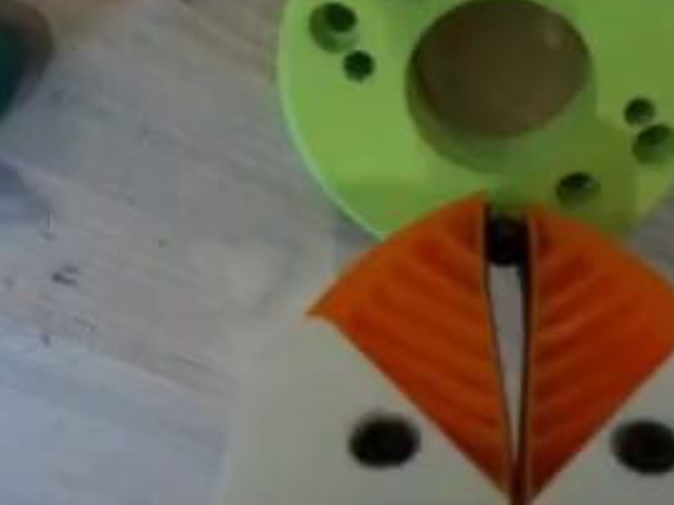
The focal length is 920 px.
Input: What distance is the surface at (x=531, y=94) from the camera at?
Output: 19.6 cm
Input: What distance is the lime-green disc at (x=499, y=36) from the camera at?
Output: 19.1 cm
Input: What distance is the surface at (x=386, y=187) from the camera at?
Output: 20.8 cm
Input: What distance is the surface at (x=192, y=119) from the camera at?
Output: 21.4 cm
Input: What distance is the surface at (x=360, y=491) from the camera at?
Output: 13.7 cm
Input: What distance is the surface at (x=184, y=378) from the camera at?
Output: 25.3 cm
